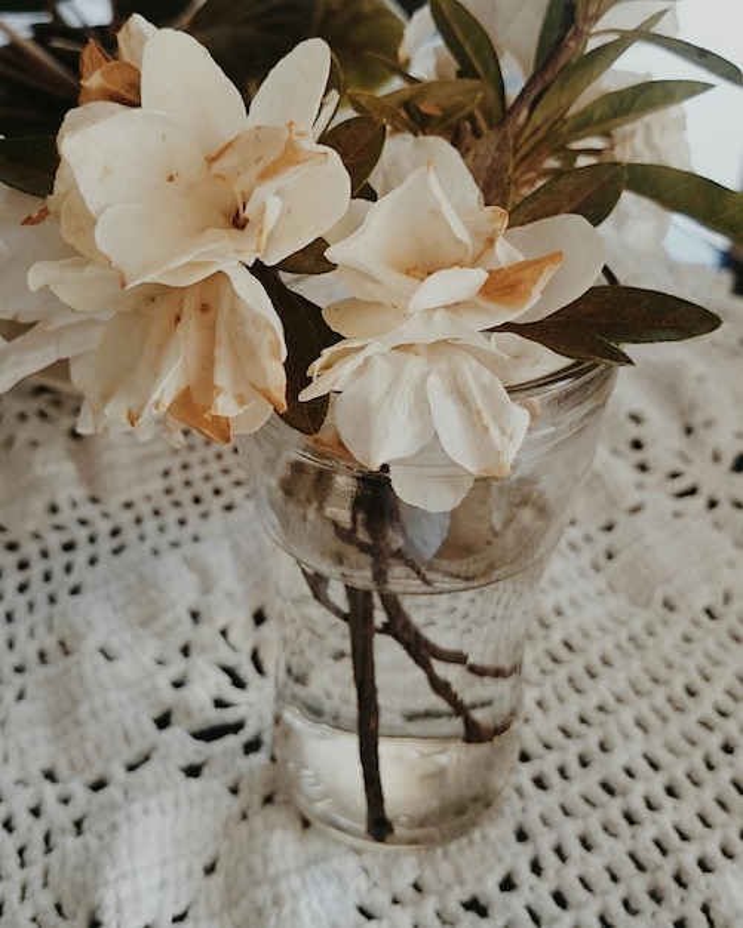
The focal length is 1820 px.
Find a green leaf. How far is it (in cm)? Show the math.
Location: (617, 322)
Edge pixels: (499, 328), (715, 316)
Apparent size = sqrt((715 - 499)^2 + (328 - 316)^2) = 216 px
Physical size: about 4.8 cm
Distance from the camera = focal length * physical size / apparent size = 1820 * 4.8 / 216 = 40.4 cm
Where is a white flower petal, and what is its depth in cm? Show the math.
Location: (140, 163)
Edge pixels: (61, 144), (230, 197)
Apparent size = sqrt((230 - 61)^2 + (197 - 144)^2) = 177 px
Physical size: about 3.5 cm
Distance from the camera = focal length * physical size / apparent size = 1820 * 3.5 / 177 = 36.0 cm
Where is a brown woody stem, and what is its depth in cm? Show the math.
Location: (367, 709)
Edge pixels: (355, 587), (378, 839)
Apparent size = sqrt((378 - 355)^2 + (839 - 587)^2) = 253 px
Physical size: about 7.0 cm
Distance from the camera = focal length * physical size / apparent size = 1820 * 7.0 / 253 = 50.4 cm
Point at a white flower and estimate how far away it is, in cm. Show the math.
Location: (441, 323)
Edge pixels: (402, 498), (464, 166)
Apparent size = sqrt((464 - 402)^2 + (498 - 166)^2) = 338 px
Physical size: about 7.0 cm
Distance from the camera = focal length * physical size / apparent size = 1820 * 7.0 / 338 = 37.7 cm
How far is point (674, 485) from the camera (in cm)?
65.5
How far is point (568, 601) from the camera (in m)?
0.615
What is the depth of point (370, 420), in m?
0.377
